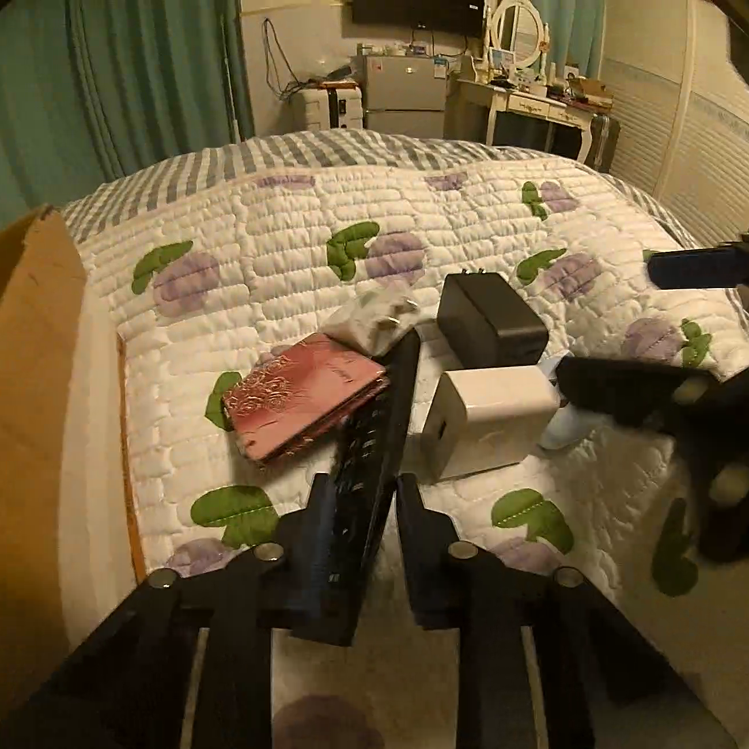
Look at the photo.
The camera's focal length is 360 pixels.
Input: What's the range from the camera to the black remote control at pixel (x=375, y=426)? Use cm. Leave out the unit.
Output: 14.9
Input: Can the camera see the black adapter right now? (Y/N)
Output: Y
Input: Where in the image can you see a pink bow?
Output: Not found
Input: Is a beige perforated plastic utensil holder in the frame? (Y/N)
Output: N
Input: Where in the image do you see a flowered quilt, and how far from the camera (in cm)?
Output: (x=317, y=230), 22.4cm
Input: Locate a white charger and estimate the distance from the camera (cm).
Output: (x=484, y=420), 13.4cm
